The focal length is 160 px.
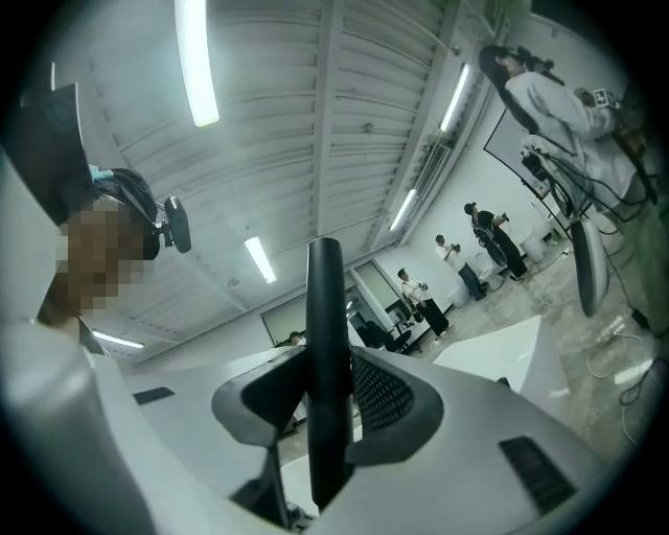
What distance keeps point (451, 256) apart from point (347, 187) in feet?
8.397

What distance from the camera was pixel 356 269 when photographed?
14.199 feet

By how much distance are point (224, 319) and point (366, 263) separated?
12.677ft

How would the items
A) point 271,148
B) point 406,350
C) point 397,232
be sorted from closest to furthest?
point 271,148 < point 406,350 < point 397,232

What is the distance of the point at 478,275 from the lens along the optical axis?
2.842 m

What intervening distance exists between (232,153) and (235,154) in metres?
0.033

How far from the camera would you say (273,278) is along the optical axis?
2530 millimetres

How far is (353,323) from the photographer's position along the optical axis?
3.686m

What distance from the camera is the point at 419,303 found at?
2.915 m

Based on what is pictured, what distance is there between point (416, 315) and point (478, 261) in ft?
6.087

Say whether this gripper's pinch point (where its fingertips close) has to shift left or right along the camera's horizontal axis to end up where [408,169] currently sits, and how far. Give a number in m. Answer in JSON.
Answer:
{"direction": "right", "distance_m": 1.332}

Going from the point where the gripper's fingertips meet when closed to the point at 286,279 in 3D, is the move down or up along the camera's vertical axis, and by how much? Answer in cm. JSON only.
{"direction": "down", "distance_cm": 15.7}

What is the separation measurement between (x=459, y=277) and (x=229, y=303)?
553.8 cm

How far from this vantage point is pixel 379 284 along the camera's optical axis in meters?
4.186

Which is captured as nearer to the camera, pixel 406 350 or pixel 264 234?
pixel 264 234

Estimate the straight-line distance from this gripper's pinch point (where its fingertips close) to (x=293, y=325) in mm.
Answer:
3623

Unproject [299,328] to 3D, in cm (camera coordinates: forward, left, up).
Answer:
(339.8, 73.0, -131.9)

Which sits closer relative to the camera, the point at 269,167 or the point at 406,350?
the point at 269,167

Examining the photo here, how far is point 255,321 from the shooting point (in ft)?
10.758

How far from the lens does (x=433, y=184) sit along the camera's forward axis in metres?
2.911

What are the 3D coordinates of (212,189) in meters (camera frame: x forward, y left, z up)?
(1.269, 1.203, 0.814)

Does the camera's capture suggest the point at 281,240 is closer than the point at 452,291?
Yes

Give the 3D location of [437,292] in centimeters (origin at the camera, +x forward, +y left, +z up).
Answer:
(403.5, -303.8, -63.3)

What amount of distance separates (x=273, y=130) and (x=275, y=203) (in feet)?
2.820

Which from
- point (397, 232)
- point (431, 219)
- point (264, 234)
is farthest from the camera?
point (397, 232)

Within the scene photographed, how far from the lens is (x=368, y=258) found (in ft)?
14.486

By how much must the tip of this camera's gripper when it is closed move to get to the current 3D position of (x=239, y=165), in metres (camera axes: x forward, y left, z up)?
(1.148, 0.896, 1.081)
